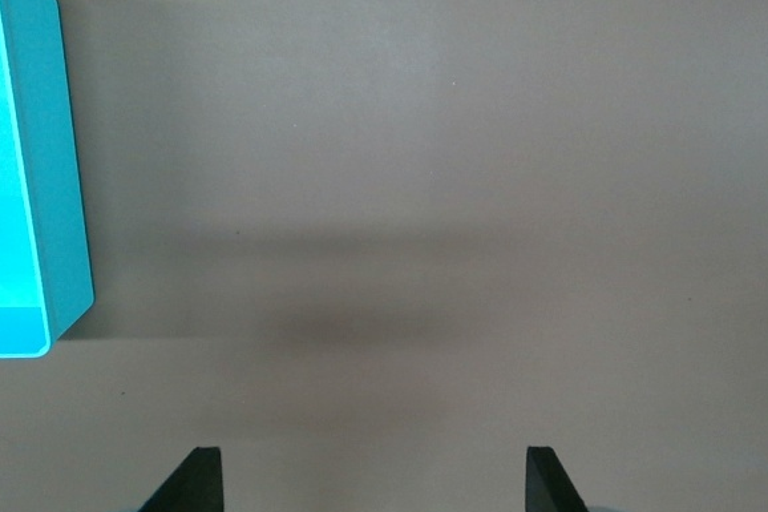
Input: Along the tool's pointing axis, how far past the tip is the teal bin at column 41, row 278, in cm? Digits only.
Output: 26.6
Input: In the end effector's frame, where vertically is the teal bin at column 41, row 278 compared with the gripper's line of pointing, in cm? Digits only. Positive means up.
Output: 2.4
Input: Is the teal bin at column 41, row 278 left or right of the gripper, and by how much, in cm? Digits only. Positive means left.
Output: 29.7
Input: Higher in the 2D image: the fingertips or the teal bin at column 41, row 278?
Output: the teal bin at column 41, row 278
